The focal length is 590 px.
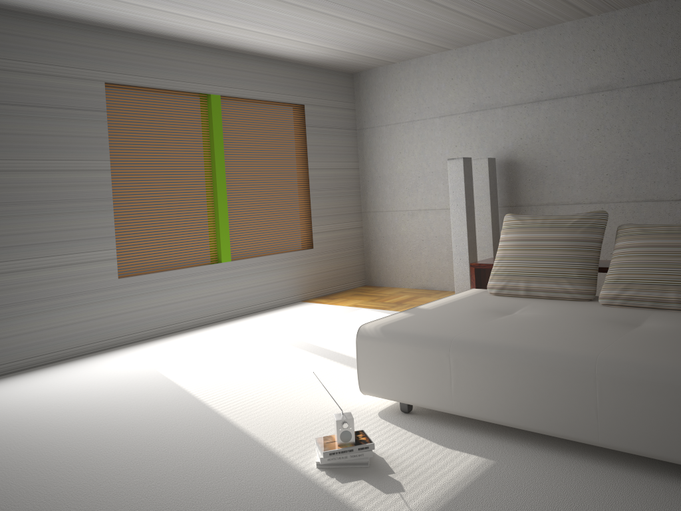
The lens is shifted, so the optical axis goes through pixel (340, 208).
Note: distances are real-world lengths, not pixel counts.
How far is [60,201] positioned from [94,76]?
1254 mm

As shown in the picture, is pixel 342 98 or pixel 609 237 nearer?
pixel 609 237

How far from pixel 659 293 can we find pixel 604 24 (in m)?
3.85

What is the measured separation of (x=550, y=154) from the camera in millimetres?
6826

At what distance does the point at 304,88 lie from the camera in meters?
7.88

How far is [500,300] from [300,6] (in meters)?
3.24

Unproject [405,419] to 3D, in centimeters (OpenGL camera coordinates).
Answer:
(38, -125, -347)

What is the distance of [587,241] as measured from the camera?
13.6 feet

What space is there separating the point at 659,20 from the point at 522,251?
3383 mm

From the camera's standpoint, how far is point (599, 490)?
2.54 meters

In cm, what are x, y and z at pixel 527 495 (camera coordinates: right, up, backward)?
(81, -124, -254)

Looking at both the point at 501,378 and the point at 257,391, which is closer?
the point at 501,378

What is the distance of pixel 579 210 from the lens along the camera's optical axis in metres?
6.65

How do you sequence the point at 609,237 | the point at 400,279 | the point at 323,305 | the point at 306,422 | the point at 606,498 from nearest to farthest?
the point at 606,498, the point at 306,422, the point at 609,237, the point at 323,305, the point at 400,279

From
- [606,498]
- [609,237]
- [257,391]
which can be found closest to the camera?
[606,498]

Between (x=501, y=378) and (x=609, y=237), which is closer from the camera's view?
(x=501, y=378)

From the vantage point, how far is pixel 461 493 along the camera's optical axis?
8.49 feet

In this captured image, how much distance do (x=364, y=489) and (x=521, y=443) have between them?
0.91 m

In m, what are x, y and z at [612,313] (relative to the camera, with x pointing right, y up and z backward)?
(1.66, -0.64, -3.60)

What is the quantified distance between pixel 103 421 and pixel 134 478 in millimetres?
950

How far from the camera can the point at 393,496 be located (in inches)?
102

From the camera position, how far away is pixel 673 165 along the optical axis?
601 centimetres

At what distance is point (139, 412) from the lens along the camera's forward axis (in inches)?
153
